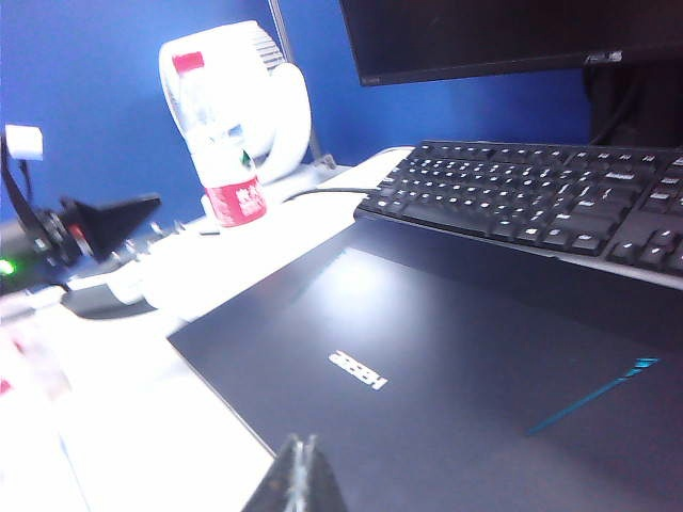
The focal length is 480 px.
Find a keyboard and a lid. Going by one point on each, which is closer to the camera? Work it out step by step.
Keyboard: pixel (599, 207), depth ~ 40.2 cm
Lid: pixel (186, 63), depth ~ 50.2 cm
Compare the depths: 40.2 < 50.2
Answer: keyboard
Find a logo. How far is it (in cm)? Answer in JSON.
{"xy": [343, 360], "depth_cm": 32.7}
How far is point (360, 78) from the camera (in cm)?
62.6
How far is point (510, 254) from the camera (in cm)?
38.4
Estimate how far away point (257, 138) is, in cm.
74.6
